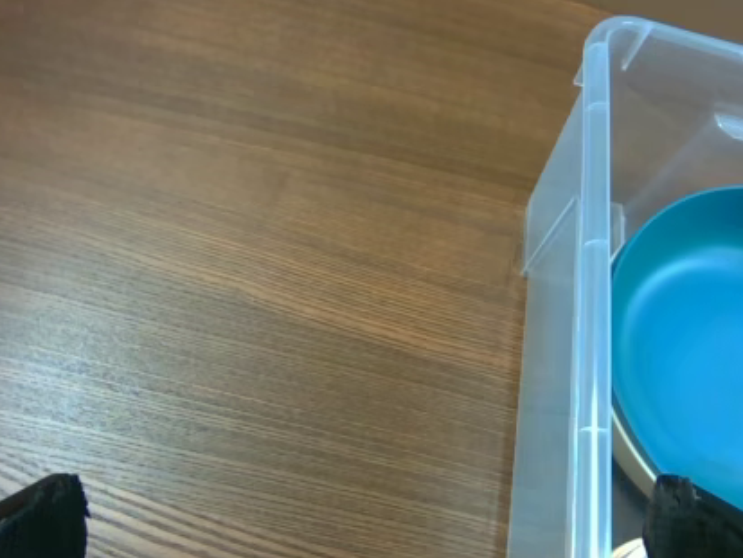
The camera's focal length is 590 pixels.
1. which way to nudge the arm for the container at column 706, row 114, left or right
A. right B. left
A.
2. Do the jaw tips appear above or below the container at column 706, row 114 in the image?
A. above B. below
B.
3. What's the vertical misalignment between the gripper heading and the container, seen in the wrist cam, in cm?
up: 1.9 centimetres
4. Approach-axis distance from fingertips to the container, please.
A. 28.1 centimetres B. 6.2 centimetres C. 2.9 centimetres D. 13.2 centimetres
A.
